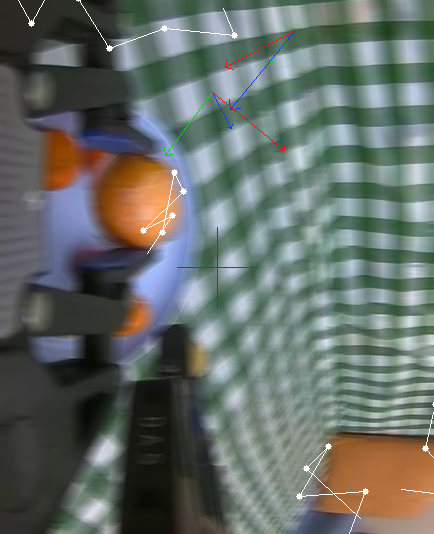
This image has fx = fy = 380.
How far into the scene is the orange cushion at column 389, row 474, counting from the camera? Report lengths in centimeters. 92.1 cm
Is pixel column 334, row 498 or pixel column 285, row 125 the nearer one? Pixel column 285, row 125
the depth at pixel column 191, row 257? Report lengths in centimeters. 32.6 cm
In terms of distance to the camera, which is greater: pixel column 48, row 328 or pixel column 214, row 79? Pixel column 214, row 79
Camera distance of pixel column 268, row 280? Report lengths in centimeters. 48.4 cm
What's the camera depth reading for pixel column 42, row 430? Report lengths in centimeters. 6.2 cm
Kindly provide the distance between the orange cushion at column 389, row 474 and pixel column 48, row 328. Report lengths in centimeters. 118.6 cm
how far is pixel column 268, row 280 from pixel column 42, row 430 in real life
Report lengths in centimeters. 43.3 cm
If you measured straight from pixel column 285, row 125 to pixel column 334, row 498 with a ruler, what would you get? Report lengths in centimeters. 120.8 cm
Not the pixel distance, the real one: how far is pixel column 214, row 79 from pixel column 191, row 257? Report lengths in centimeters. 17.1 cm
